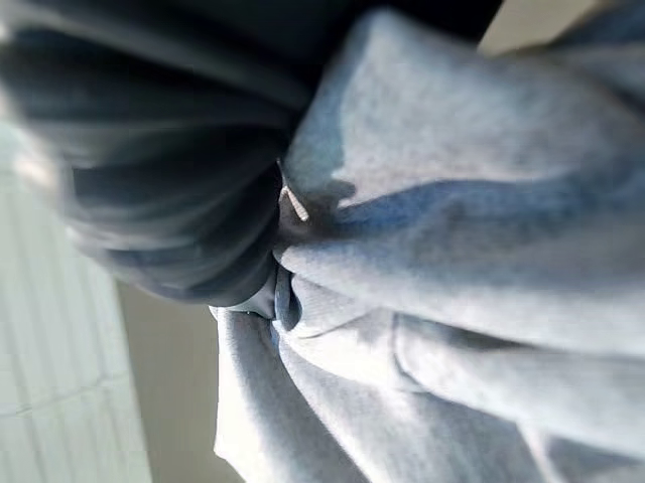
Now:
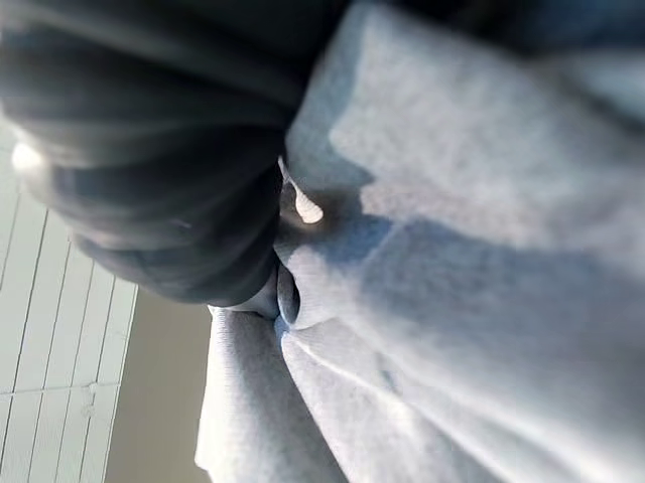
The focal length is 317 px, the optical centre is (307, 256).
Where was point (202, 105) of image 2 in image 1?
on the gripper
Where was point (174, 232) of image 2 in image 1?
on the gripper
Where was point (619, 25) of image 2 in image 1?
on the gripper
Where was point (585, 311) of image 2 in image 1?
out of view
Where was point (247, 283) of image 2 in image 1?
on the gripper
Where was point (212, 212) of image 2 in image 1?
on the gripper
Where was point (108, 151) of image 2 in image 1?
on the gripper
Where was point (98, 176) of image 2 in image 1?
on the gripper
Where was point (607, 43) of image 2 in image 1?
on the gripper
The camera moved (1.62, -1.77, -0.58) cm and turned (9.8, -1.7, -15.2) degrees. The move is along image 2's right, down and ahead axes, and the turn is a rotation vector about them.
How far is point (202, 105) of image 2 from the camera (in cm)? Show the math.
Same point in image 1: it moves with the camera, so can't triangulate
Depth by eye ~ 5.3 cm
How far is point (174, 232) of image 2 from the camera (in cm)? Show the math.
Same point in image 1: it moves with the camera, so can't triangulate
Depth by eye ~ 6.6 cm
